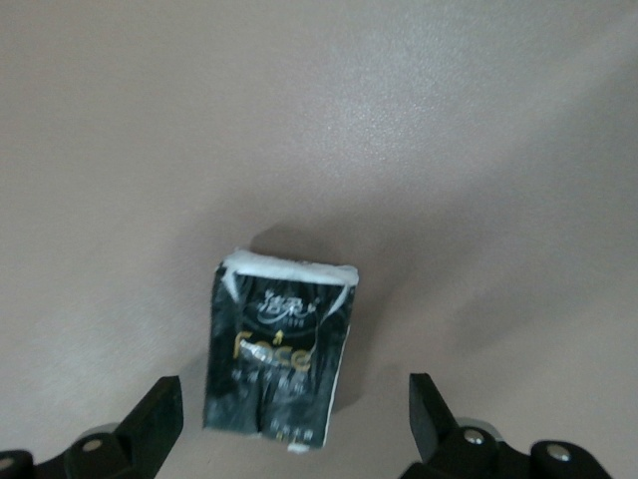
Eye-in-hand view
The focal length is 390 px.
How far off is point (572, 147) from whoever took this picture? Approximately 15 centimetres.
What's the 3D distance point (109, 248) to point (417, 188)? Approximately 14 centimetres.
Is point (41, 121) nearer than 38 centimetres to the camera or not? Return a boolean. True
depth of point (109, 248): Approximately 18 centimetres.
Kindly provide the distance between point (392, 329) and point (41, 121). Approximately 18 centimetres.
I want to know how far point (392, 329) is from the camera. Approximately 17 centimetres.
